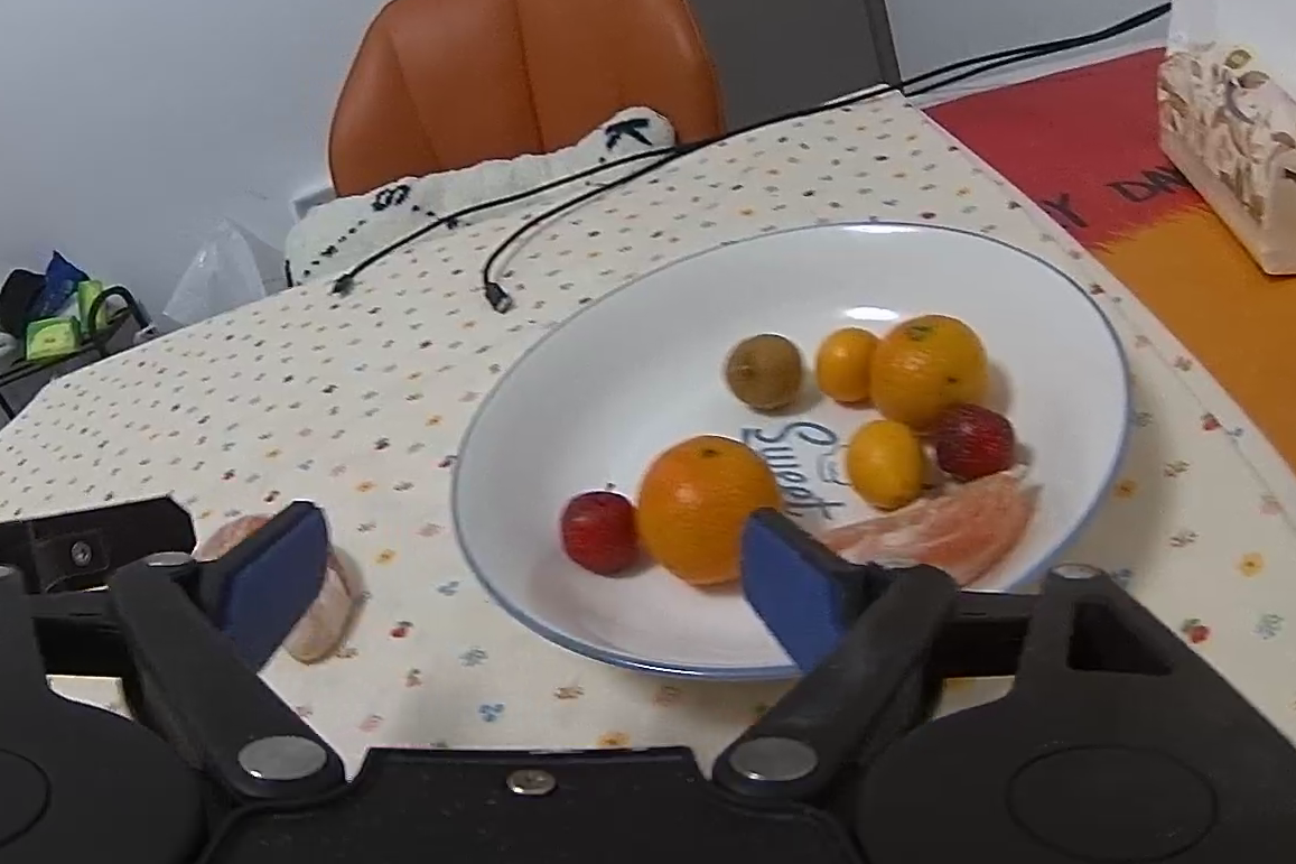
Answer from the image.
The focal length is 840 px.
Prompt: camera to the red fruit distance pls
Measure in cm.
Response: 23.7 centimetres

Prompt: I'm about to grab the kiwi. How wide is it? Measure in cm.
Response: 2.8 centimetres

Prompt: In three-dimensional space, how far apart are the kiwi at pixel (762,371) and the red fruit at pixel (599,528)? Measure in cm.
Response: 8.0 centimetres

